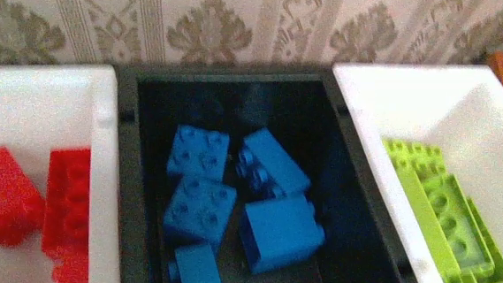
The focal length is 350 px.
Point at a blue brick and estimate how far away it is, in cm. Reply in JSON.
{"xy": [200, 150], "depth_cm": 20.2}
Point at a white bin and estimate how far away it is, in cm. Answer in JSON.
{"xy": [457, 108], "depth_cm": 25.1}
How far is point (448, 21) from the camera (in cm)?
32.2
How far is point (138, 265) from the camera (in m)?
0.129
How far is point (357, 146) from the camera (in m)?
0.180
